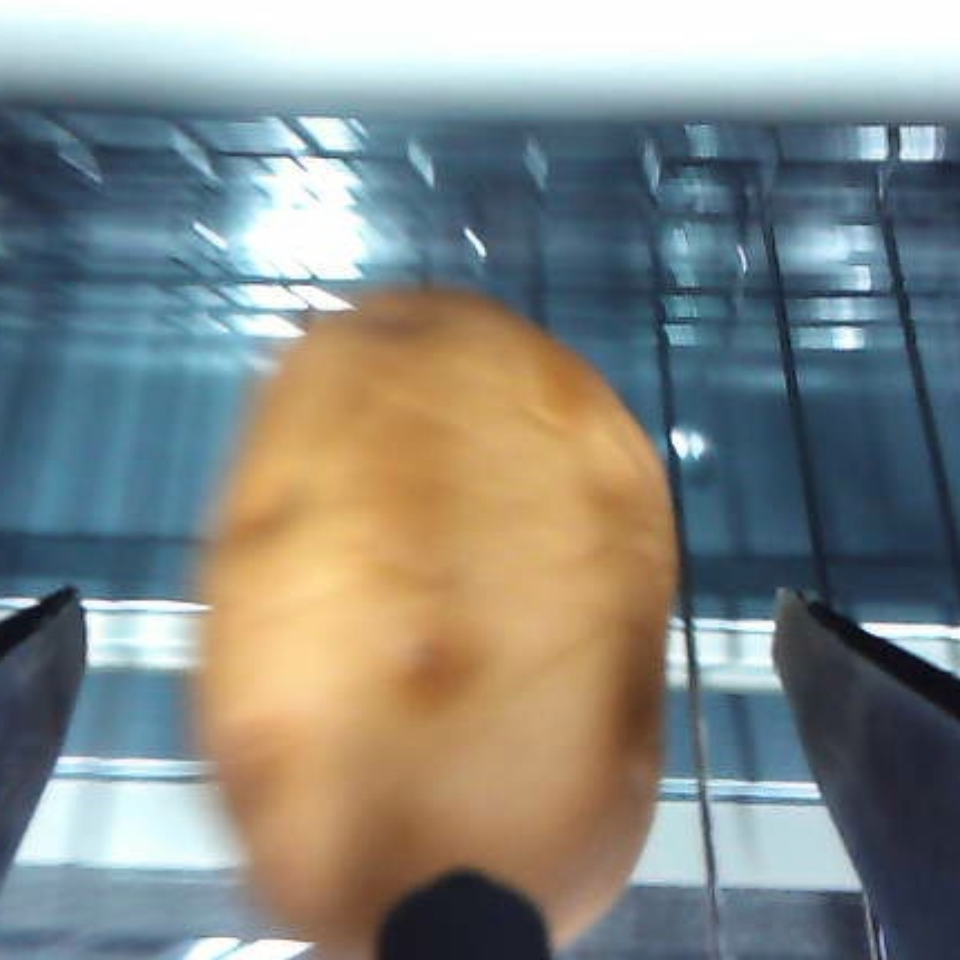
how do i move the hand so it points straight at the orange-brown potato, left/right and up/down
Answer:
left: 1 millimeter, up: 15 millimeters
